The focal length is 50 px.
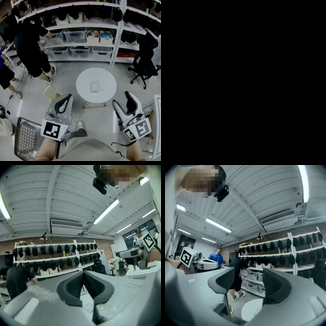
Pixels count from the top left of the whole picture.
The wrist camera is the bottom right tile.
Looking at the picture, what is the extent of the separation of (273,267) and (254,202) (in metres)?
2.063

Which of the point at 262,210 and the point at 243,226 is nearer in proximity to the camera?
the point at 262,210

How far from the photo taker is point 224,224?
7.259 feet

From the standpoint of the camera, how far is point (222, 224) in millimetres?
2258

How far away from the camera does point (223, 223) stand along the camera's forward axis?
2.170 meters

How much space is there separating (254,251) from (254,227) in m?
1.317

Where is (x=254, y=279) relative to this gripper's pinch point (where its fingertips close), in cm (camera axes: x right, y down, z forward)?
(27.7, 107.4, 124.6)

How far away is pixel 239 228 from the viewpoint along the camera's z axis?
100.29 inches

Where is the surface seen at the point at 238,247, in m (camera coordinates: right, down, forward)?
(-0.460, 0.124, 3.357)

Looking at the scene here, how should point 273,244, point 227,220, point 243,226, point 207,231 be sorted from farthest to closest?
point 207,231 > point 243,226 > point 227,220 > point 273,244

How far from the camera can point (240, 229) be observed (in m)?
2.652

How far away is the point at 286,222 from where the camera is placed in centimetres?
125.3

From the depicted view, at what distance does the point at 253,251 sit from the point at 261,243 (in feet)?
1.249

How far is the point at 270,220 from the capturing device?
4.591 feet

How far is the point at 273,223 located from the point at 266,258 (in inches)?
50.40

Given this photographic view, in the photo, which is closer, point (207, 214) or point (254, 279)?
point (254, 279)

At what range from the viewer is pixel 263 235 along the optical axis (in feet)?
7.471

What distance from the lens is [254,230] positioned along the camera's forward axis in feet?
8.555

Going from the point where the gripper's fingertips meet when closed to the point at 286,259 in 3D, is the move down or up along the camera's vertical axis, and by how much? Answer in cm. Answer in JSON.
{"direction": "down", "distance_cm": 46.7}

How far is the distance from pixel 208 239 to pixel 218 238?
0.912 metres

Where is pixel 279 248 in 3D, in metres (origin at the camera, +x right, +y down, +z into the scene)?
(0.926, 0.084, 1.102)

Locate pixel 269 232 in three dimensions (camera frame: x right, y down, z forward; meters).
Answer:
(1.079, -0.610, 1.969)

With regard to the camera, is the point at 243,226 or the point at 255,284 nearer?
the point at 255,284

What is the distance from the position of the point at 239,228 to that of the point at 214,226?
4.601 ft

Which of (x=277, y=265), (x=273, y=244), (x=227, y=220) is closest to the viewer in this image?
(x=273, y=244)

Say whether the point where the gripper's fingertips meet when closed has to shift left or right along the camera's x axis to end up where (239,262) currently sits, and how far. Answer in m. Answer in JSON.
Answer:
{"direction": "left", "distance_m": 0.159}

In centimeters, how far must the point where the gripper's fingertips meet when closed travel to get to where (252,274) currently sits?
160.9
